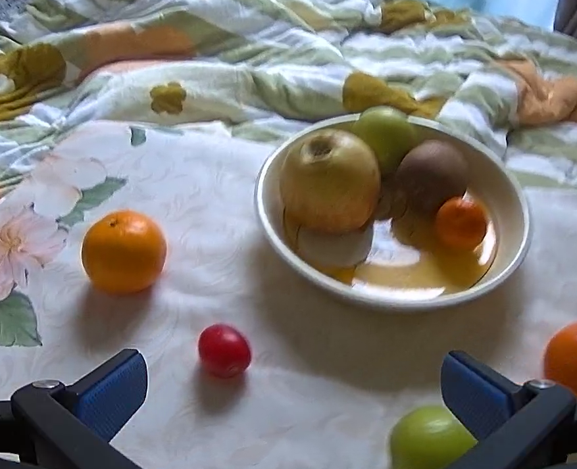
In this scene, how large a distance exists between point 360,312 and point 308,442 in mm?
93

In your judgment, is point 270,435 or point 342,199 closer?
point 270,435

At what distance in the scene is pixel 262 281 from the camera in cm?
32.8

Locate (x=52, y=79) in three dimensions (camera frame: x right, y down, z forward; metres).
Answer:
(-0.499, -0.328, 0.917)

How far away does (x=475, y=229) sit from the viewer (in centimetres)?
31.5

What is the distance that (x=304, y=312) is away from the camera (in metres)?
0.310

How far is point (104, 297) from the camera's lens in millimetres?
320

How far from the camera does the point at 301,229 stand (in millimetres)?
352

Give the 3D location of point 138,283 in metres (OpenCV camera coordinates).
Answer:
(-0.097, 0.032, 0.307)

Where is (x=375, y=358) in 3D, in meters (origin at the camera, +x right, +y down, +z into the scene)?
(0.052, 0.074, 0.285)

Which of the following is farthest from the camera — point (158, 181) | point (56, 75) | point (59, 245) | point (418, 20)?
point (418, 20)

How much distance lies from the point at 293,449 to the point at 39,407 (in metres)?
0.195

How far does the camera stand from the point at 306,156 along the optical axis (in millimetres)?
324

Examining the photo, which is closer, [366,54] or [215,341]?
[215,341]

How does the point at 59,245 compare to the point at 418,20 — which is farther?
the point at 418,20

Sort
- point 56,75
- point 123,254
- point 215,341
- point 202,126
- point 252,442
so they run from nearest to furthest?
1. point 252,442
2. point 215,341
3. point 123,254
4. point 202,126
5. point 56,75

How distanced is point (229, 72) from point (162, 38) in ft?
0.701

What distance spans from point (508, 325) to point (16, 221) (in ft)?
1.284

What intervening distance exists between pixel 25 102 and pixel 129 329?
804mm

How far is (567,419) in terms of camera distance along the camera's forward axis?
0.247 feet

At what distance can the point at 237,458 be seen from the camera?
0.243 meters

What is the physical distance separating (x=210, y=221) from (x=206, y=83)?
1.672 ft

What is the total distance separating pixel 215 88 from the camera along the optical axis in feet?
2.639
